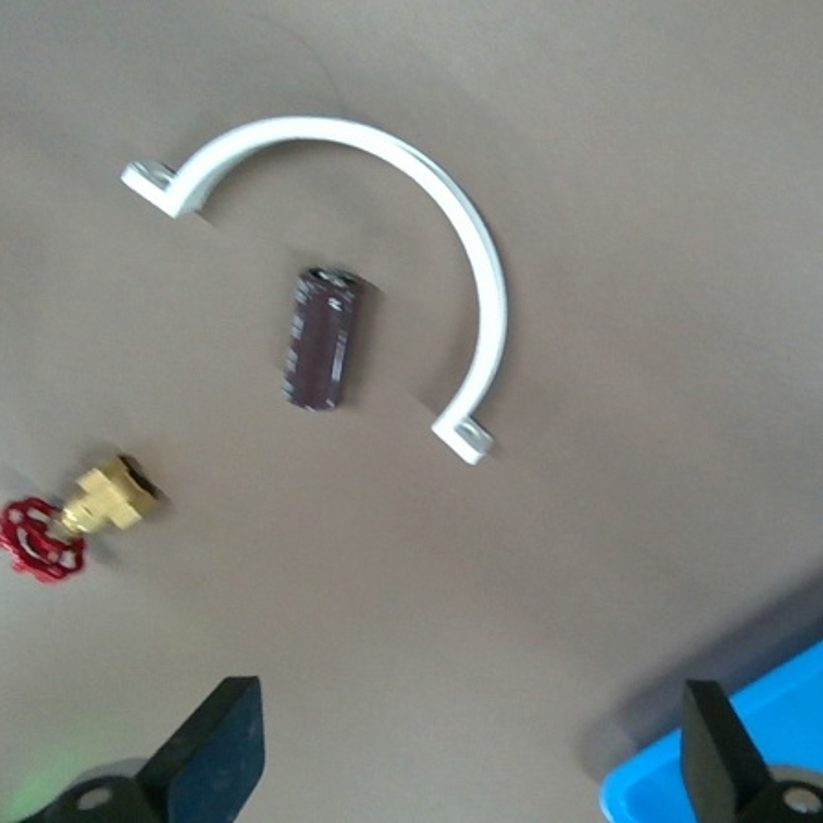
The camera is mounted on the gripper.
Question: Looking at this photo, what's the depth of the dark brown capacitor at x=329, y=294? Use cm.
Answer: 31.5

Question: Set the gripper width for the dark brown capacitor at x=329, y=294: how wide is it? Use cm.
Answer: 2.6

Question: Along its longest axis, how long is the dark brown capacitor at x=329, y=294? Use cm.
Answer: 6.5

